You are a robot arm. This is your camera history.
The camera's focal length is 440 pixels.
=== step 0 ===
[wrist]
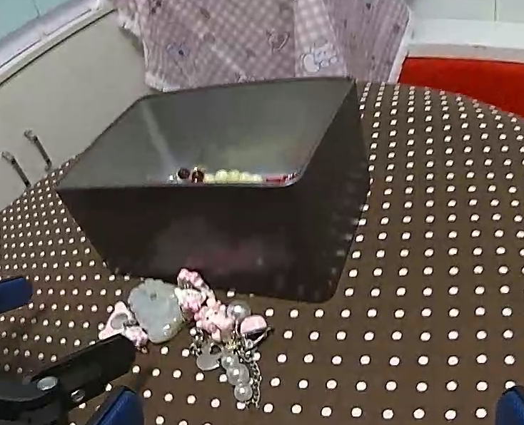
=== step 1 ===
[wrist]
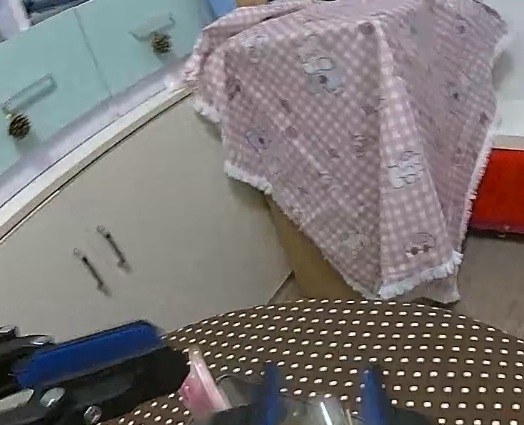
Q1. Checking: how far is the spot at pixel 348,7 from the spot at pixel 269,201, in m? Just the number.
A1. 0.578

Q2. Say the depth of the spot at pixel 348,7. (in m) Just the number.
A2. 0.989

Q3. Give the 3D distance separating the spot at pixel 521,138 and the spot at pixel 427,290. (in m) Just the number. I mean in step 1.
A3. 0.547

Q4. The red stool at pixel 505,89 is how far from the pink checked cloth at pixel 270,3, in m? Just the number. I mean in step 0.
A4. 0.747

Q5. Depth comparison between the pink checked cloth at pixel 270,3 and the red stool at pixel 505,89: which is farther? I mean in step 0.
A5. red stool

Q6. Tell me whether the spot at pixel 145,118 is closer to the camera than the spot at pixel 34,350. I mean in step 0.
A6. Nope

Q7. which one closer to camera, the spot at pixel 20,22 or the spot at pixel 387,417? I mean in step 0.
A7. spot at pixel 387,417

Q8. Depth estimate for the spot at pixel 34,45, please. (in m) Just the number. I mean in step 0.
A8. 0.872

